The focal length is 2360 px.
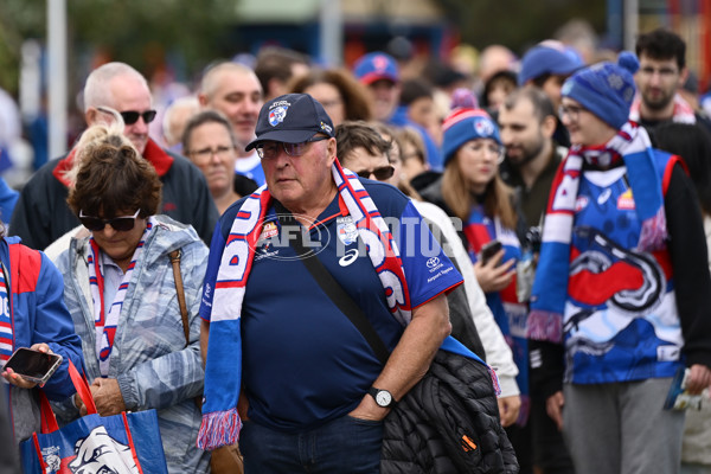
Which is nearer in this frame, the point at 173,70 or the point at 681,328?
the point at 681,328

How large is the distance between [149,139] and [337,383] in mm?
4251

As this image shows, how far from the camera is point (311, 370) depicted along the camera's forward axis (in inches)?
354

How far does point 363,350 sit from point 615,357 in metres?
3.08

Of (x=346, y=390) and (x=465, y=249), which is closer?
(x=346, y=390)

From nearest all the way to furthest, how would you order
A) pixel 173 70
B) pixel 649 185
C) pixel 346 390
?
pixel 346 390, pixel 649 185, pixel 173 70

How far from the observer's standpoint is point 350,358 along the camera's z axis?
902cm

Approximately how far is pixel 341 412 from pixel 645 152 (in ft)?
11.4

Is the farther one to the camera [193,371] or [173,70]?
[173,70]

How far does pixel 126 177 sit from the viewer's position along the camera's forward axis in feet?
33.6

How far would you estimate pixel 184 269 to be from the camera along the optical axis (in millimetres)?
10437

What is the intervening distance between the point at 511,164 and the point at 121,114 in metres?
3.61

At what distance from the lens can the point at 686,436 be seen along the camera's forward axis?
13633 millimetres

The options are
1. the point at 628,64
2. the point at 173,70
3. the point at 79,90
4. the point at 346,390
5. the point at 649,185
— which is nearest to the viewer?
the point at 346,390

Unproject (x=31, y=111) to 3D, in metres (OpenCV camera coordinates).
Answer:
(-7.22, -2.78, 52.56)

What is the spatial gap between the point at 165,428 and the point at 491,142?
421 cm

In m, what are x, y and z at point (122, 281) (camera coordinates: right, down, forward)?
(-1.02, 0.20, 10.37)

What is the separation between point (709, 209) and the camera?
14.1 meters

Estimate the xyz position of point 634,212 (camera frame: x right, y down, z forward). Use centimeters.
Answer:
(140, -12, 1182)

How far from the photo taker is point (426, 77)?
32.0 meters

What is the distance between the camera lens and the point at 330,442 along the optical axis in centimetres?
900

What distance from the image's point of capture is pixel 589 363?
12047 millimetres

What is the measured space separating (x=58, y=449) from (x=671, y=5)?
120ft
